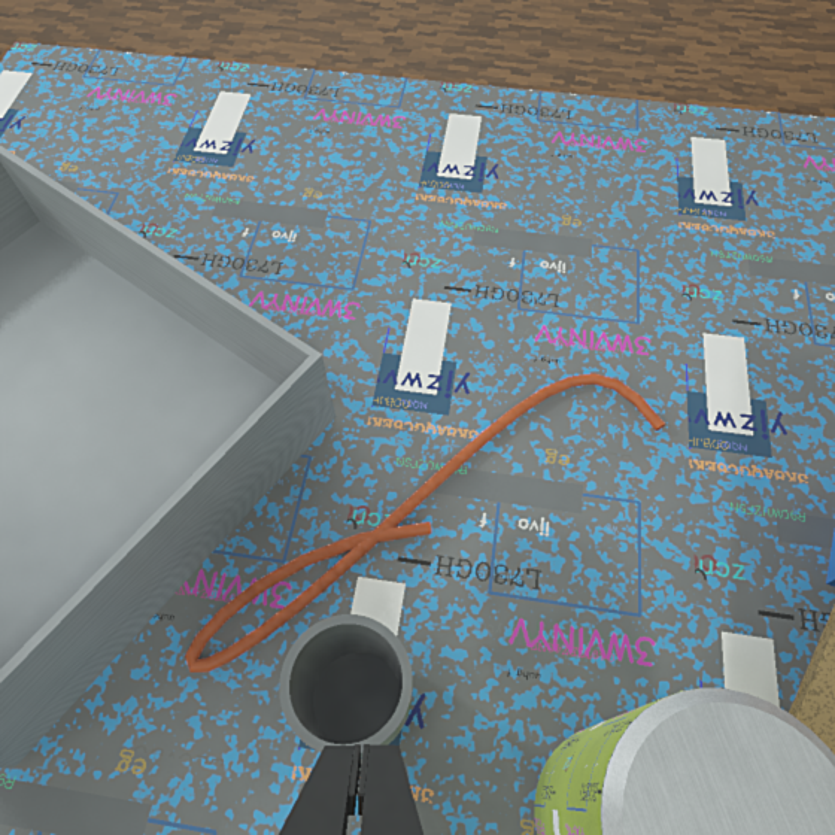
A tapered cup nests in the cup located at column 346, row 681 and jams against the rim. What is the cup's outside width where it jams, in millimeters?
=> 41 mm
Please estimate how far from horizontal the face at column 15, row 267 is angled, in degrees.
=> 0 deg
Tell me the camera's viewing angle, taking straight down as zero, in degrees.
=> 29 deg
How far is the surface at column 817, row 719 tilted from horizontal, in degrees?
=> 31 deg
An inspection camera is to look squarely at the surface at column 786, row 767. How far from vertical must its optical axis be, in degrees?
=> 0 deg
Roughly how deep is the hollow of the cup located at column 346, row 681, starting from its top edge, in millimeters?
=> 48 mm
